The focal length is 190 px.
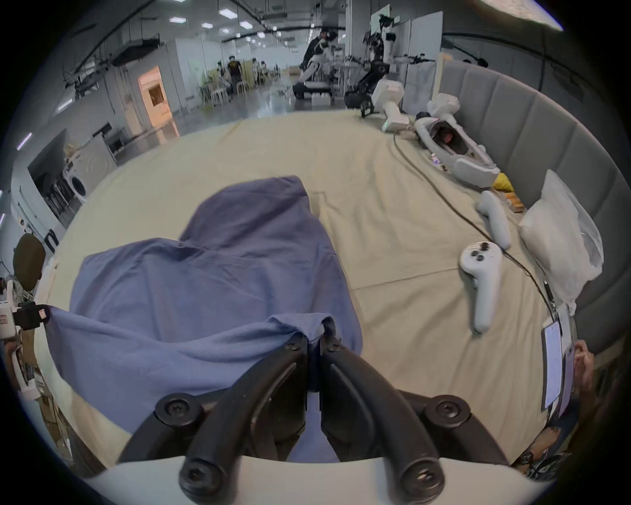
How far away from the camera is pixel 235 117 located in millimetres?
2518

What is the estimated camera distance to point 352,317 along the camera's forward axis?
0.183m

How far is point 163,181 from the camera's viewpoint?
37.4cm

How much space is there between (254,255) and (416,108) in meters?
3.012

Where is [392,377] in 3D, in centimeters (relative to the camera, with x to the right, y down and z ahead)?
(7.6, 12.5, 14.9)

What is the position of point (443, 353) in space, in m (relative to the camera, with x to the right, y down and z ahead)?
(0.143, 0.112, 0.156)

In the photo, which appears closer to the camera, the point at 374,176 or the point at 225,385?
the point at 225,385

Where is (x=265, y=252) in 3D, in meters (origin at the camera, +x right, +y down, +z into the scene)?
(-0.063, 0.000, 0.230)

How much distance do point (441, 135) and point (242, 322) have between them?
683mm

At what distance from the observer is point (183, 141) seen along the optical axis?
57.2cm

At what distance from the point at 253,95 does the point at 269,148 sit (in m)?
5.501

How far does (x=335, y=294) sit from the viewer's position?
20.1 centimetres

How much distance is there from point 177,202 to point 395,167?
0.469 meters

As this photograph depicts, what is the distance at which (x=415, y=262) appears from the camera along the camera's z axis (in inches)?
8.80

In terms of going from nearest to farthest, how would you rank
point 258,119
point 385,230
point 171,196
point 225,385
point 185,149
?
point 225,385 < point 385,230 < point 171,196 < point 185,149 < point 258,119

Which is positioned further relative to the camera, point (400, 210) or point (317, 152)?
point (317, 152)

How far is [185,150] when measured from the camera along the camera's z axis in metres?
0.489

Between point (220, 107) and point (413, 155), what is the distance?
16.881 feet

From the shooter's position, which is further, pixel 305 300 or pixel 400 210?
pixel 400 210

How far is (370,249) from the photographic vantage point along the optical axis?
23.6cm

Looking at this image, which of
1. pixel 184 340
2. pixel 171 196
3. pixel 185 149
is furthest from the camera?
pixel 185 149

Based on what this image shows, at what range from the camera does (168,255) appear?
0.733 ft
